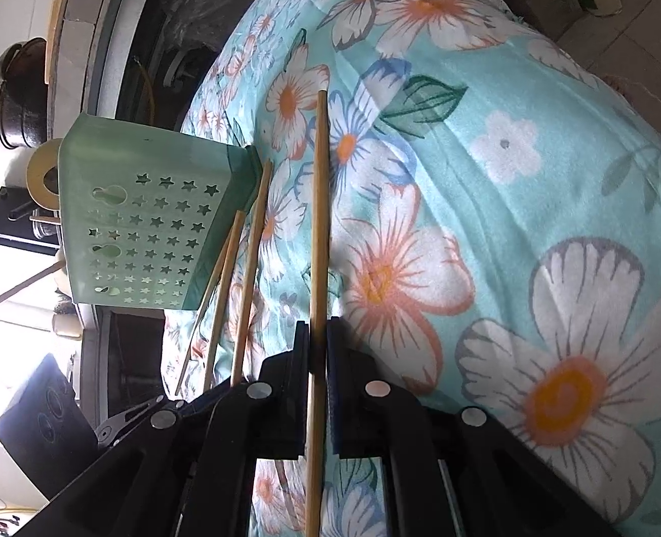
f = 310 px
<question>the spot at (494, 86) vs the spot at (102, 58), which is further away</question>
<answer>The spot at (102, 58)</answer>
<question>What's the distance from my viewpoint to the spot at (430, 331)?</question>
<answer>Approximately 82 millimeters</answer>
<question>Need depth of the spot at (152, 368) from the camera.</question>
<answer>Approximately 1322 millimeters</answer>
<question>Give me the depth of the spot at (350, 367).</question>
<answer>Approximately 92 millimeters</answer>
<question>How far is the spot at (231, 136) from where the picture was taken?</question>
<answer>Approximately 258 millimeters</answer>
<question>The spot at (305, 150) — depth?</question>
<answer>Approximately 144 millimeters</answer>
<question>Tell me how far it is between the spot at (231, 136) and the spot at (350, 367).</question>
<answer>Approximately 244 millimeters</answer>
